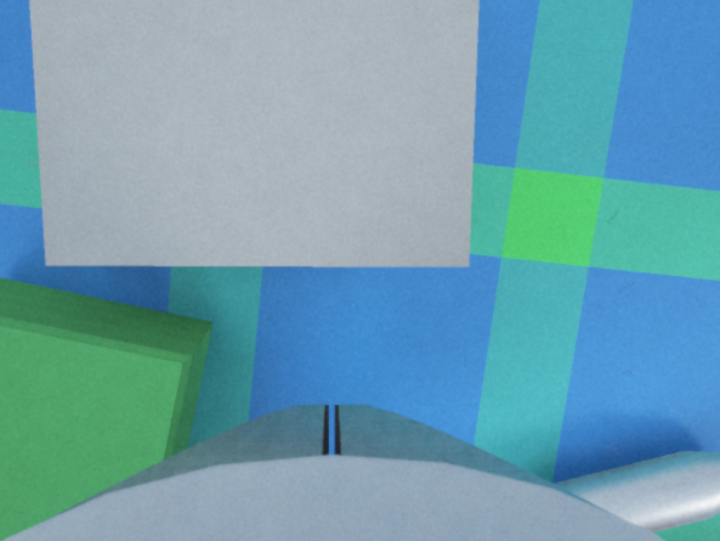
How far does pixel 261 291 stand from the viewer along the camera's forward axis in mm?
122

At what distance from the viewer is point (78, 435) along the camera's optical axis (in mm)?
103

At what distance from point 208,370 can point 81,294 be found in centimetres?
2.5

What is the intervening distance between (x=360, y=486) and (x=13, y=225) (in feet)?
0.338

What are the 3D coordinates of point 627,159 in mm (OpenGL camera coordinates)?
(46, 19, -120)

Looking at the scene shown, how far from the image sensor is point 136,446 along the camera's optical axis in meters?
0.104

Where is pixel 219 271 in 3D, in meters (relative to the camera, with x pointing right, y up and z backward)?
(-0.024, 0.000, -0.121)

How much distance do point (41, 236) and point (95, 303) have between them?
0.050 feet

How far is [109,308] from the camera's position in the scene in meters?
0.115

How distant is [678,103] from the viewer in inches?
4.67

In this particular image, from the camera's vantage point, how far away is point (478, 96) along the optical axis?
11.7 centimetres

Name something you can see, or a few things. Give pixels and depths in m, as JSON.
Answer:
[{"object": "block", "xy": [44, 410], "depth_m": 0.102}]

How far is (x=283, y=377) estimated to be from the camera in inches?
4.91

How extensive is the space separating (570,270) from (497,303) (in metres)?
0.014

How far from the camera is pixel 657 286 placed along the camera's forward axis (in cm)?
12.5
